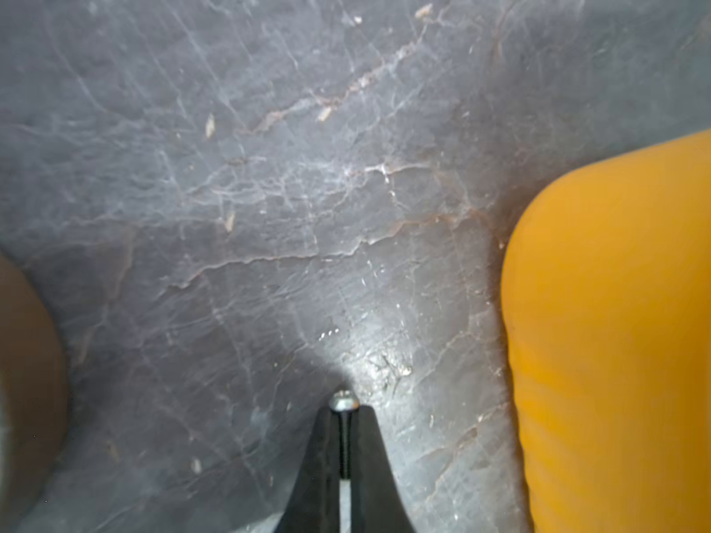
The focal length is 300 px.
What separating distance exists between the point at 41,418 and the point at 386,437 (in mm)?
96

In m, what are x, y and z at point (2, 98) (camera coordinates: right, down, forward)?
(-0.082, -0.037, 0.064)

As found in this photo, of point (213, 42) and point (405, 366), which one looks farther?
point (405, 366)

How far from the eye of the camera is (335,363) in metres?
0.099

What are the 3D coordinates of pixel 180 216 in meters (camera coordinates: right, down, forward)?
(-0.048, -0.013, 0.079)

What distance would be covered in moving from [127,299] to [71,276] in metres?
0.014

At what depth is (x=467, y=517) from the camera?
12.3 centimetres

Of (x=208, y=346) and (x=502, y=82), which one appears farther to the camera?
(x=502, y=82)

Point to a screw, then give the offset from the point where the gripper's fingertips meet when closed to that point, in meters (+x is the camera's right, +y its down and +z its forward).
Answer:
(344, 402), offset (0.001, -0.008, -0.001)

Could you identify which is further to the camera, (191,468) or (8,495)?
(191,468)

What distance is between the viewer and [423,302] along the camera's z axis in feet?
0.354

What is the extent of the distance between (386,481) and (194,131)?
9.4 cm

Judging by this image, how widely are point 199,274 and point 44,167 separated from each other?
43mm

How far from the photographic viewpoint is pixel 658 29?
0.448 ft

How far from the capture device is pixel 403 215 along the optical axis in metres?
0.102

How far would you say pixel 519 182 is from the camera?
0.118 metres

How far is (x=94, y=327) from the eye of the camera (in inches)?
2.94

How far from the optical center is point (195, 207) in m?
0.080

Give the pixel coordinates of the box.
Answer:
[632, 323]
